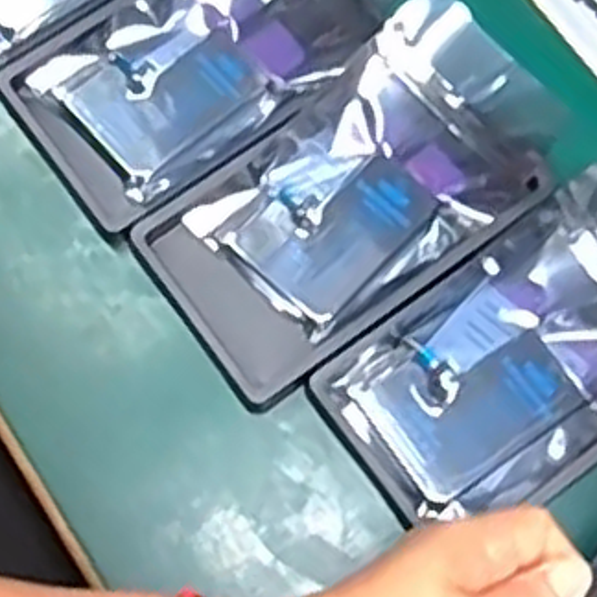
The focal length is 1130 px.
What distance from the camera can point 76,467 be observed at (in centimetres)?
45.1

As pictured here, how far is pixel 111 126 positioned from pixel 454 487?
0.210 metres

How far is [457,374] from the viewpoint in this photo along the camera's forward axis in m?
0.457

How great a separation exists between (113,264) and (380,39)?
148 mm

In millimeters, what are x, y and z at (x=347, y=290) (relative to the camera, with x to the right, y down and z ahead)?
(20, -4, 465)

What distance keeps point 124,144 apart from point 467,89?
14.9 cm

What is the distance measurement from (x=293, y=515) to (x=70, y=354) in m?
0.111

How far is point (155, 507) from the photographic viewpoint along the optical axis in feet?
1.469

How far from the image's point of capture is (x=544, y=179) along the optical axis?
1.534 feet

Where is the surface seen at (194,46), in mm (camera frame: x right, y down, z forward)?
(-47, -113, 498)

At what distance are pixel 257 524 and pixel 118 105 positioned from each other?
0.188m

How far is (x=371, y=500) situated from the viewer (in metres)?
0.444

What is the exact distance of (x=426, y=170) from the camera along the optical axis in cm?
48.1

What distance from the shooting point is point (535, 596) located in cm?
37.8

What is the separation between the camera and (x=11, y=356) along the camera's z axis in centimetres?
45.9

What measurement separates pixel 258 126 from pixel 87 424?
0.145m

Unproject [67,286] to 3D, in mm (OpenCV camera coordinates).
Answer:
(-96, -5, 467)

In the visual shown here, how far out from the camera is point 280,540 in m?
0.441
